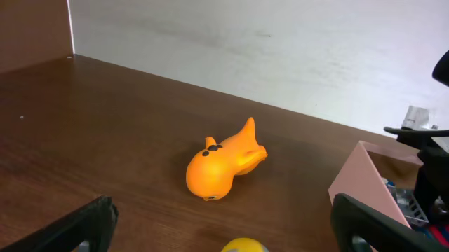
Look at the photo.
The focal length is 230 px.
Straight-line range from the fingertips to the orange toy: 20.3 cm.
